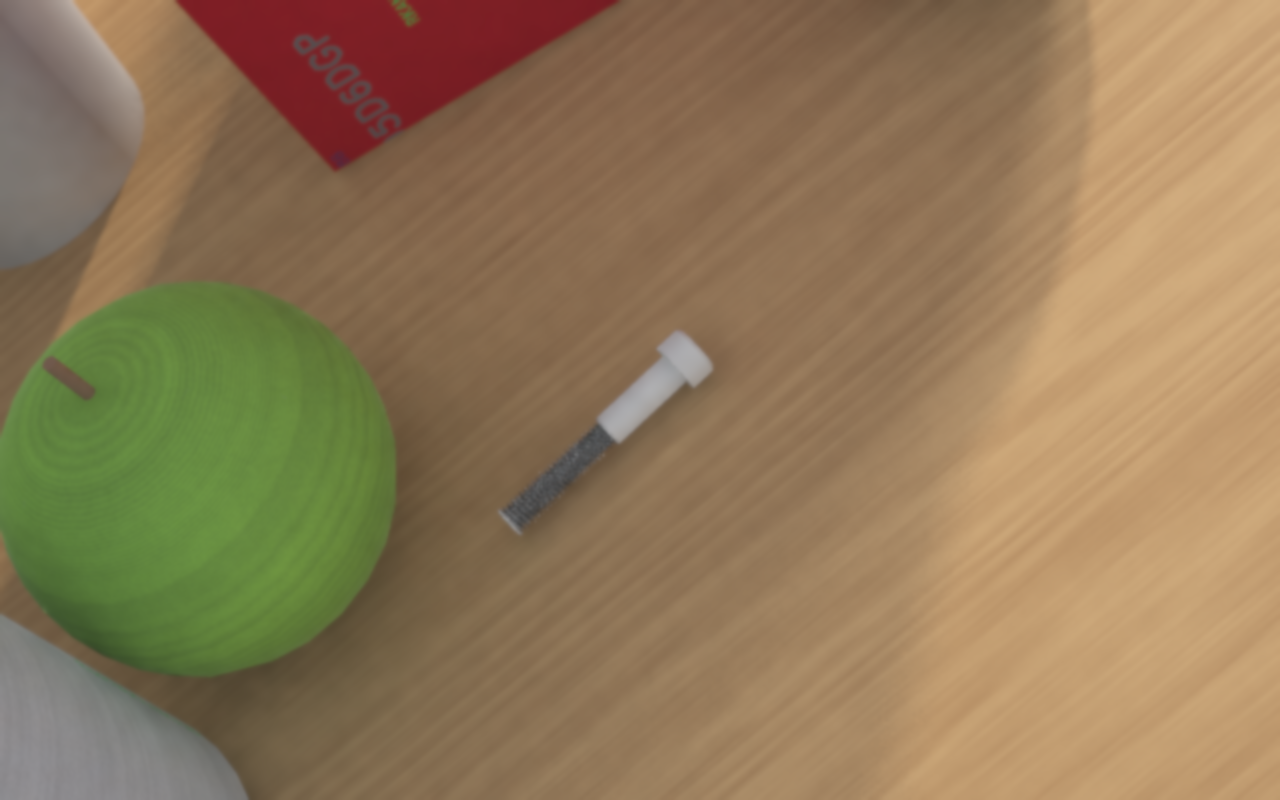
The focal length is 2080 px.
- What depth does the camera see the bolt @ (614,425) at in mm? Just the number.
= 354
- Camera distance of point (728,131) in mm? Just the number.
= 384
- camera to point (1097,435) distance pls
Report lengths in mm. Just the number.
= 324
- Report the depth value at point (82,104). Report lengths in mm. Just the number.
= 429
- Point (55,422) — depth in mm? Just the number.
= 330
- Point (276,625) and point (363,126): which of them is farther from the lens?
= point (363,126)
